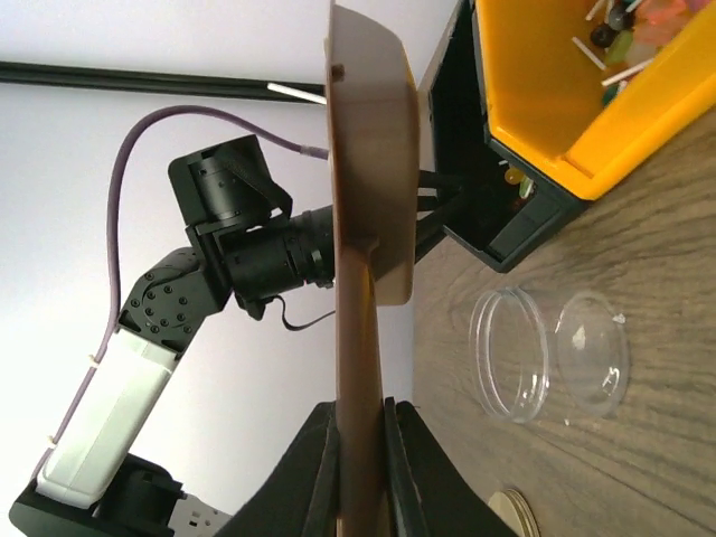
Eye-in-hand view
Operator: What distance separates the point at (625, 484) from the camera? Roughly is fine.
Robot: 24 centimeters
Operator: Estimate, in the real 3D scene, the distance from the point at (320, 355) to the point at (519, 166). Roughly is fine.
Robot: 62 centimeters
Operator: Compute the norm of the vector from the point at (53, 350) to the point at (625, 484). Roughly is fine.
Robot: 87 centimeters
